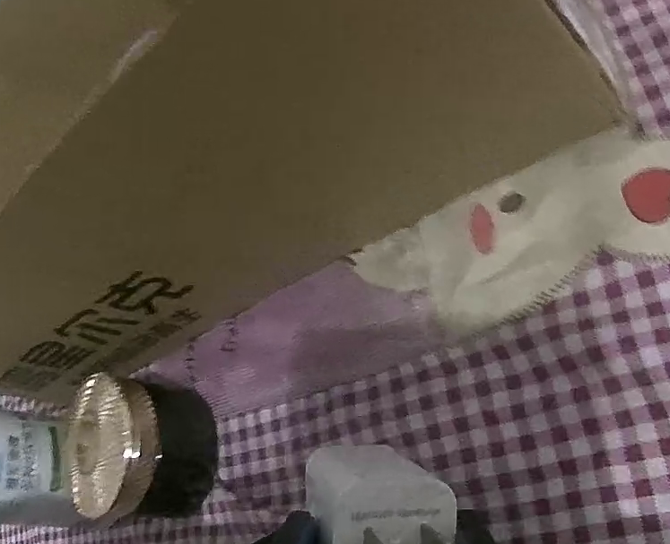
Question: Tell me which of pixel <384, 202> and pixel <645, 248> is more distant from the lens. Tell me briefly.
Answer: pixel <384, 202>

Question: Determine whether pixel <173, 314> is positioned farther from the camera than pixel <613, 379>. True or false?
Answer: True.

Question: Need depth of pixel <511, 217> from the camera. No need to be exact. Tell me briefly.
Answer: Approximately 193 mm.

